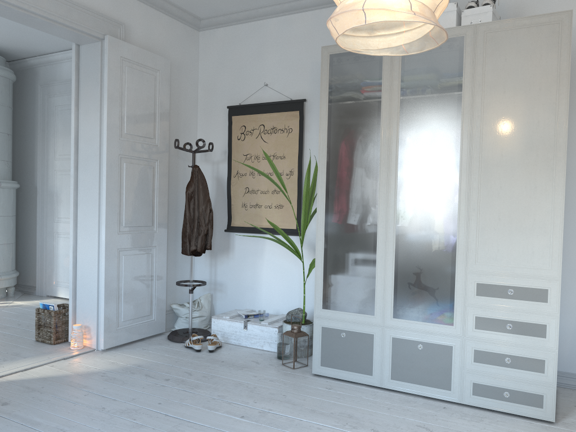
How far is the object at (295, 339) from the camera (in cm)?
353.9
